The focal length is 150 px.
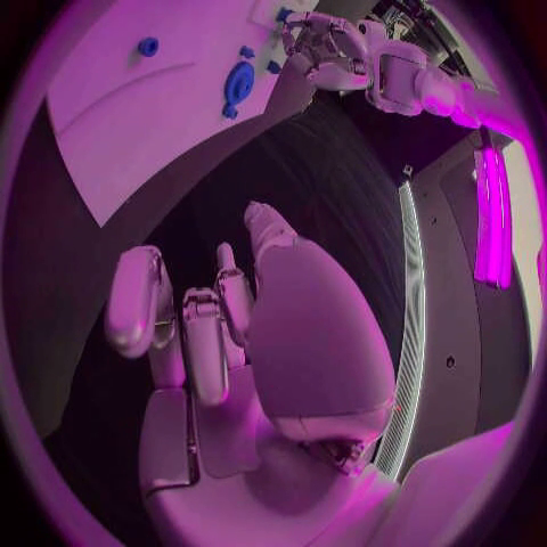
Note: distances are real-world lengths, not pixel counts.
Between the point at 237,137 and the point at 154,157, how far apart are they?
0.234 metres

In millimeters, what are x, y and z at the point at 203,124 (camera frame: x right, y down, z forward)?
(-101, -183, 182)

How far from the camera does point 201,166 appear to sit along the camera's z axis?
26.6 cm

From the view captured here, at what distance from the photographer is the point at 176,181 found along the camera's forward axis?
223 mm

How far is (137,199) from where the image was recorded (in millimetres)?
159

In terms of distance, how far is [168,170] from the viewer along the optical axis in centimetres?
18.8

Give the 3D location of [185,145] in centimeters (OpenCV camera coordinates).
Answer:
(-12.6, -15.3, 17.9)

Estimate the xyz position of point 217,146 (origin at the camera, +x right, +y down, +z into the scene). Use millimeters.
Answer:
(-108, -210, 266)

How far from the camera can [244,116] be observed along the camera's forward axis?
260mm

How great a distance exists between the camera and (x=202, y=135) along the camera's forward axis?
197 mm

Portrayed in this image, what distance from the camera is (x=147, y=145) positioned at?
119 millimetres

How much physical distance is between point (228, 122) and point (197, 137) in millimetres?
77

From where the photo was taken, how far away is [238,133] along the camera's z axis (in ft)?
0.997

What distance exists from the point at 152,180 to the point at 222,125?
5.87 inches

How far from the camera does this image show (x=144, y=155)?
12.4 centimetres
